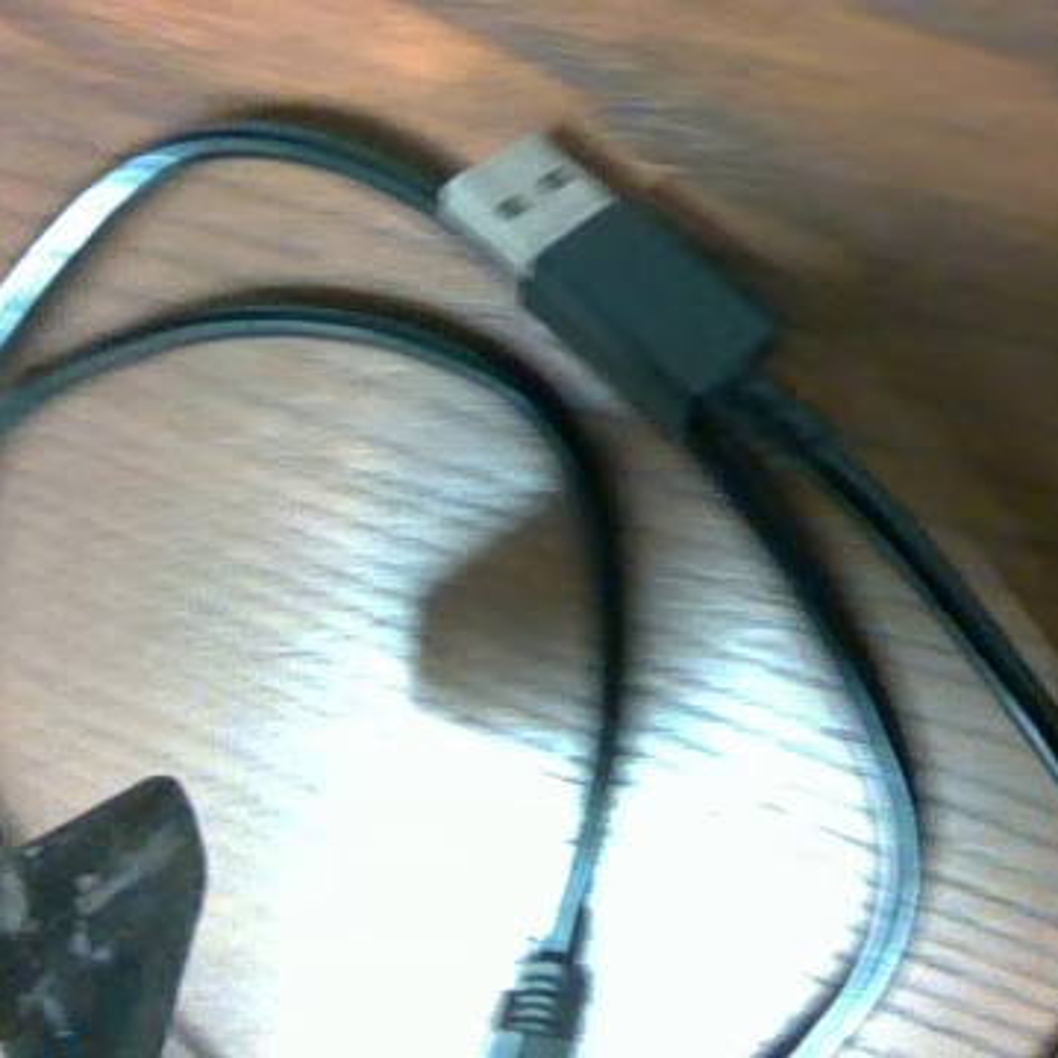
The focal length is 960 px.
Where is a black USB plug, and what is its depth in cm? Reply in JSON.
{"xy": [627, 292], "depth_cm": 9.5}
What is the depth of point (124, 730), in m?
0.133
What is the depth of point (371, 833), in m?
0.124
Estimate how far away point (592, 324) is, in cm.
9.6
